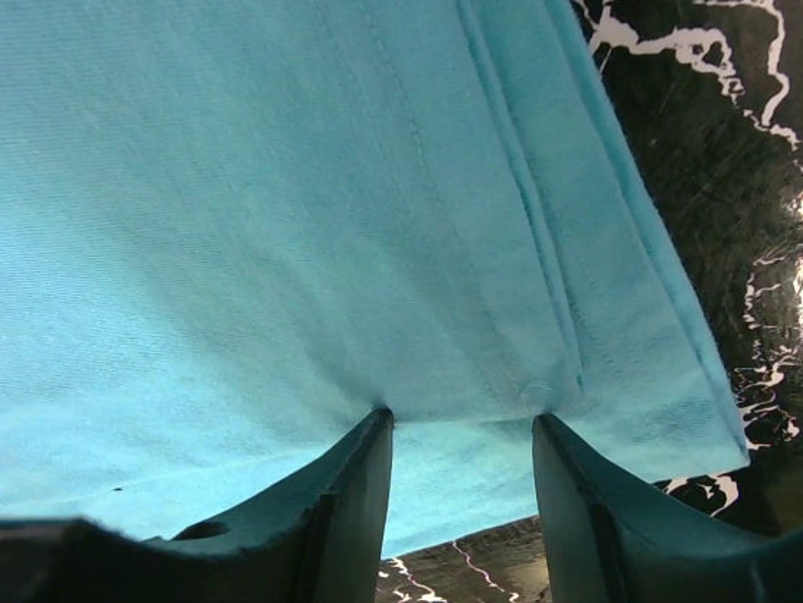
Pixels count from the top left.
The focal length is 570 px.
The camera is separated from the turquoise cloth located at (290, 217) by 103 millimeters.
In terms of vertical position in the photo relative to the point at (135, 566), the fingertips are further up.
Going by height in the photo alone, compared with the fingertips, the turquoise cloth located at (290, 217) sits higher.
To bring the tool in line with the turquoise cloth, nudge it left.
